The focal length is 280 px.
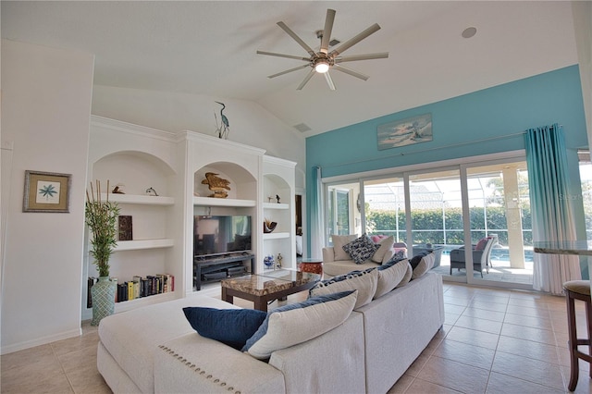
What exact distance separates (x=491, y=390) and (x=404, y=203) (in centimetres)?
415

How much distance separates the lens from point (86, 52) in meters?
3.12

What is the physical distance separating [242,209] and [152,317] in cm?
346

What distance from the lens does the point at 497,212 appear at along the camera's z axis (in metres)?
4.76

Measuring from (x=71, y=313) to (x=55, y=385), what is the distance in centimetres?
110

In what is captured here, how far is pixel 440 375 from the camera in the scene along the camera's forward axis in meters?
2.12

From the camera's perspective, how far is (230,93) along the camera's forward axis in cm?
534

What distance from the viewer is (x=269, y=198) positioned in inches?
248

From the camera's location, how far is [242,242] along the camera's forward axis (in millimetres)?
5113

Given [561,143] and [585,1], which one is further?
[561,143]

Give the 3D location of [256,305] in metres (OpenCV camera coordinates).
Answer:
(-0.37, 1.02, 2.60)

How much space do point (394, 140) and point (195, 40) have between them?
4246 millimetres

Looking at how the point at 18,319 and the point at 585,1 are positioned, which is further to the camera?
the point at 18,319

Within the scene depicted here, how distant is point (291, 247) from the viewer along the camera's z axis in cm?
616

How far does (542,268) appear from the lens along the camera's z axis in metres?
4.20

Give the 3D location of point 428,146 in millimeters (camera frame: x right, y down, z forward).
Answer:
(2611, -992, 5434)

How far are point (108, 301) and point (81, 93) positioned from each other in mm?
2424

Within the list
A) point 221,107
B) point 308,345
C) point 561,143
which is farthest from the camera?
point 221,107

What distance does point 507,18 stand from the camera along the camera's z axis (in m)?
3.57

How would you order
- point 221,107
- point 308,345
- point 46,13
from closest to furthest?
1. point 308,345
2. point 46,13
3. point 221,107

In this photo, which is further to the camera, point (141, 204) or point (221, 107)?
point (221, 107)

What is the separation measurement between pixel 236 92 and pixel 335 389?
5.09 metres

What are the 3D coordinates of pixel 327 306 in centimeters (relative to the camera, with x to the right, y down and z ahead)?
(16, 55, 138)
